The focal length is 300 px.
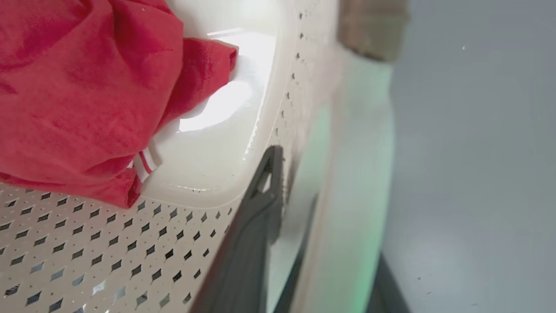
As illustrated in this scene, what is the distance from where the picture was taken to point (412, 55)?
1.097 ft

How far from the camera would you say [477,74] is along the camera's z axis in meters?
0.334

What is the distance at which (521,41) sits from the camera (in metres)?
0.313

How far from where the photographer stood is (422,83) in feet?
1.129

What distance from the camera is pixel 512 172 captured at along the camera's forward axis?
0.245 meters

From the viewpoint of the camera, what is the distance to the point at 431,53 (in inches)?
13.09

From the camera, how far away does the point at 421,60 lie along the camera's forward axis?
33.6 centimetres
